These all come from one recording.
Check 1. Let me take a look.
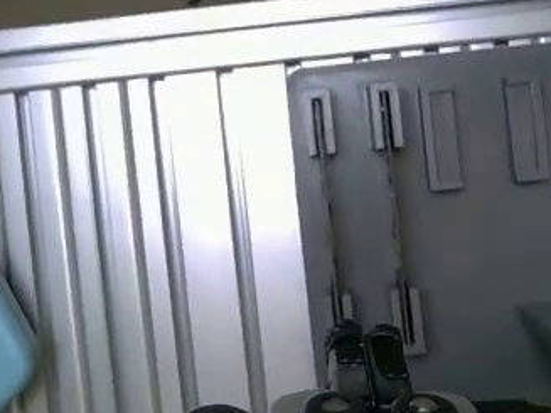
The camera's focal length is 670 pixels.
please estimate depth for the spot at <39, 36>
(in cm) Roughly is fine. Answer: ~38 cm
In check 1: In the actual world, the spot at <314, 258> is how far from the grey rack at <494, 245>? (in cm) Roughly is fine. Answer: ~10 cm
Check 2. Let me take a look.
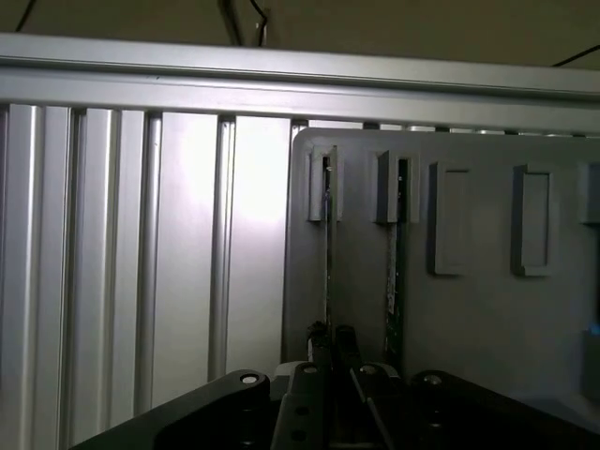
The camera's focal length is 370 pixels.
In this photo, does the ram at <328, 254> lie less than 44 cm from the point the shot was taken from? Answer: Yes
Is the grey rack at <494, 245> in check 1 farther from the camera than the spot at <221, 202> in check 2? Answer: Yes
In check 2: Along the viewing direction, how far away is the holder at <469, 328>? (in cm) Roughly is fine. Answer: ~19 cm
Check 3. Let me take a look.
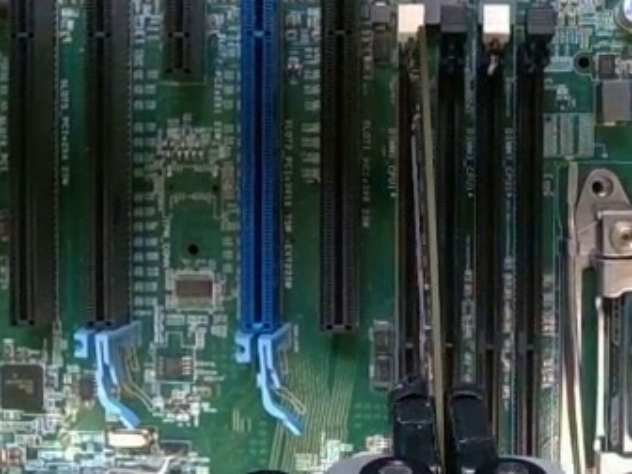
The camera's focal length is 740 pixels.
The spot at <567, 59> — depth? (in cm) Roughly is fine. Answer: ~19 cm
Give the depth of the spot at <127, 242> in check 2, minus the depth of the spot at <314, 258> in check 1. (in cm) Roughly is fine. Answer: -18 cm
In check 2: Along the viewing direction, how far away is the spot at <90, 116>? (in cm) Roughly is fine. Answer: ~19 cm
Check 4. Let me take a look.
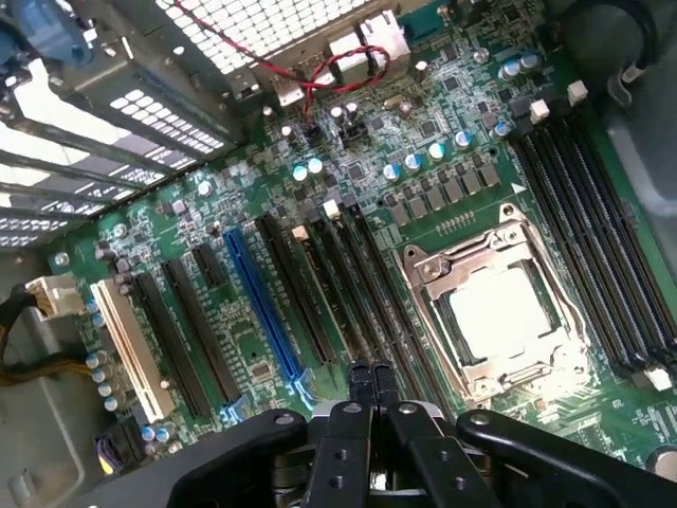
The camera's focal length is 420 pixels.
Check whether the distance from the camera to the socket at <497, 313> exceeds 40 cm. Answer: No
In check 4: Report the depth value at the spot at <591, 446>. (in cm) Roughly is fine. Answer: ~22 cm
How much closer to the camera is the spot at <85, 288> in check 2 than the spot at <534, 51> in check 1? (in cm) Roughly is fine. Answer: 16 cm
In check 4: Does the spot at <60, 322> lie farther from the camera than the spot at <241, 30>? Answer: Yes
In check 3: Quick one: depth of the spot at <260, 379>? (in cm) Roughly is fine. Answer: ~19 cm
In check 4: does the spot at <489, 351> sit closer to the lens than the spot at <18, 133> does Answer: No
